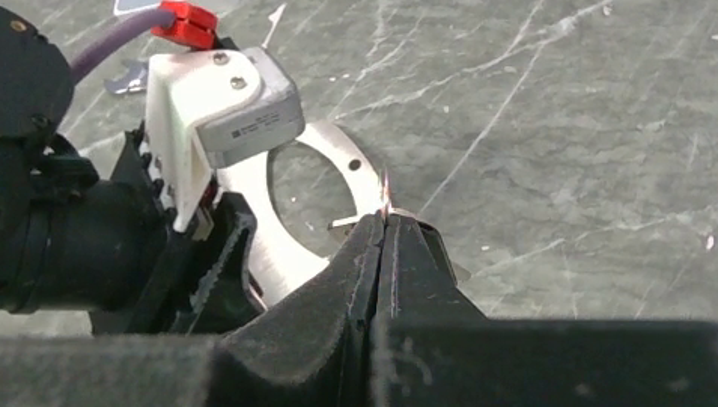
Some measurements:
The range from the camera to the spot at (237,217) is 28.1 centimetres.
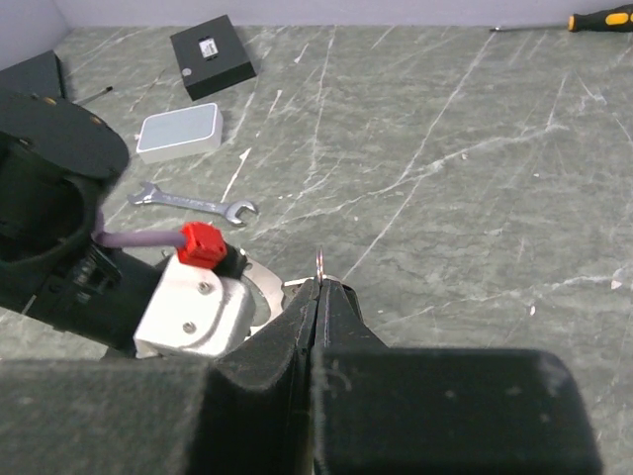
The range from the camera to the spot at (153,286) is 26.7 centimetres.
